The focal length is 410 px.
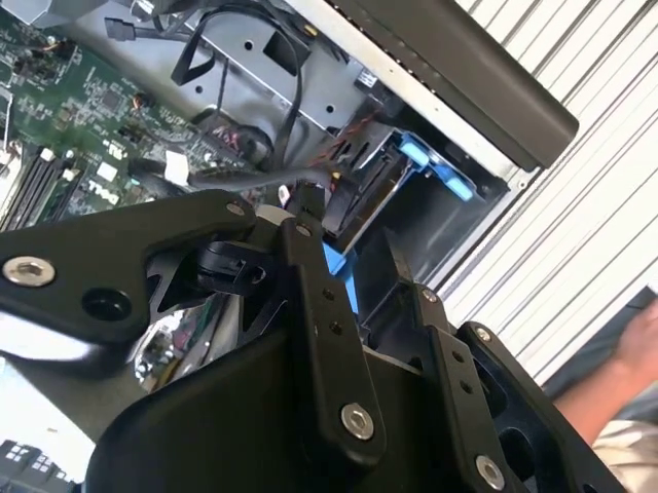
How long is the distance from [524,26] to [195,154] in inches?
11.69

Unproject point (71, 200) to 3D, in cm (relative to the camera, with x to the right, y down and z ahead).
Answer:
(-21.7, -3.8, 34.0)

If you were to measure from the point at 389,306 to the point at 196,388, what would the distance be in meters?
0.072

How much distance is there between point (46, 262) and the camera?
0.065 m

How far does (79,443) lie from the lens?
0.190 feet

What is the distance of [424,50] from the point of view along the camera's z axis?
0.183 m

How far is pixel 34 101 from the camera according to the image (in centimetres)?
31.3

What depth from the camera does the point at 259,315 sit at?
105 millimetres

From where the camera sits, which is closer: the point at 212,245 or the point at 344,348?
the point at 344,348

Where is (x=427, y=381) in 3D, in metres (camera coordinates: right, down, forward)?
(0.022, 0.030, 0.088)

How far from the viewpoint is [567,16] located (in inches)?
13.39

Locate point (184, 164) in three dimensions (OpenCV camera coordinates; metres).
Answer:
(-0.082, -0.046, 0.231)

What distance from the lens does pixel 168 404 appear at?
60 millimetres

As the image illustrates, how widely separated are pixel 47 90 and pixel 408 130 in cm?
28.4

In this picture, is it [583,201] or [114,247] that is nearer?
[114,247]

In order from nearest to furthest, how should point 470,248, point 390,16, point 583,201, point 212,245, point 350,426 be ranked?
1. point 350,426
2. point 212,245
3. point 390,16
4. point 470,248
5. point 583,201

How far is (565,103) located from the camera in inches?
14.40

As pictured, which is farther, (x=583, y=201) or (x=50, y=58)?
(x=583, y=201)

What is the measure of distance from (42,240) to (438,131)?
0.191 metres

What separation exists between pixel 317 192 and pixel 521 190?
0.401ft

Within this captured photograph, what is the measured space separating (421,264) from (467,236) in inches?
1.60

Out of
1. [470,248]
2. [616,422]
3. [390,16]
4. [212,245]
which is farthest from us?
[616,422]

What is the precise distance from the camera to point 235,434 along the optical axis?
6.1cm
